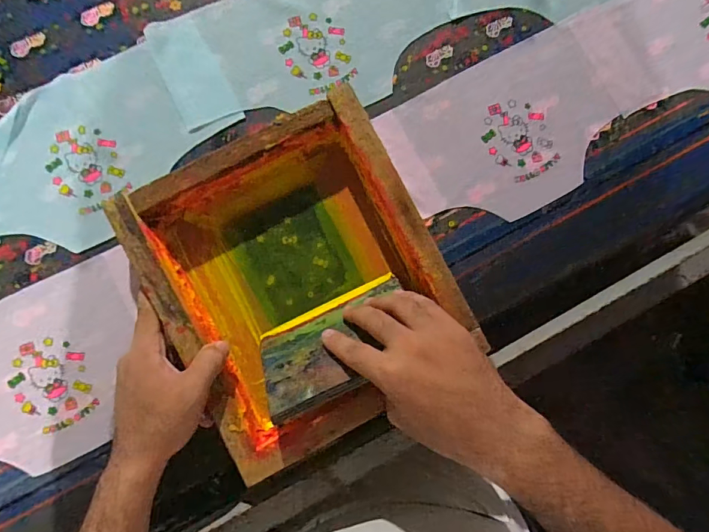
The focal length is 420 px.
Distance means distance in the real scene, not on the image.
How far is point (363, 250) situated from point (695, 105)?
40.7cm

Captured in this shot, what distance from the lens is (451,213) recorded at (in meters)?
0.44

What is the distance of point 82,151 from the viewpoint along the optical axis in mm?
448

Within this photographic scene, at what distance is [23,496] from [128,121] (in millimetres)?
379

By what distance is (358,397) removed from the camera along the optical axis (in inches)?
14.87

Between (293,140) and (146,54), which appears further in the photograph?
(146,54)

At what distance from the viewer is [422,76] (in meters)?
0.46

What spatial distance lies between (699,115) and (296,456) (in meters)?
0.55

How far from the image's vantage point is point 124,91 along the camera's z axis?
17.74 inches

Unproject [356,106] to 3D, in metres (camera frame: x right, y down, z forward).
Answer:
(0.003, -0.151, 0.400)

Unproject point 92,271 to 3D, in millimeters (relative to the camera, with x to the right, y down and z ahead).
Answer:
(-259, 5, 436)

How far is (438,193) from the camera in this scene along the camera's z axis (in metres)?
0.44

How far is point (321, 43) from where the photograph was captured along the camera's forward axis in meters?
0.46

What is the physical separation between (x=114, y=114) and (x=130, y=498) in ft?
1.19

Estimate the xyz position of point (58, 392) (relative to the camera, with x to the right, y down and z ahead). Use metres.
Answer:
(-0.284, 0.122, 0.425)

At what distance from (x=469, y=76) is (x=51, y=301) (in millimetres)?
490

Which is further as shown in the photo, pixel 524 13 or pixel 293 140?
pixel 524 13

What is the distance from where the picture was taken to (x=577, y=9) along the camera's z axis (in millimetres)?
465

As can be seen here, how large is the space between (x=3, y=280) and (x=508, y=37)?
584 mm

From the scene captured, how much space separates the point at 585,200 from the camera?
0.44 m

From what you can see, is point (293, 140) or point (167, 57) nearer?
point (293, 140)
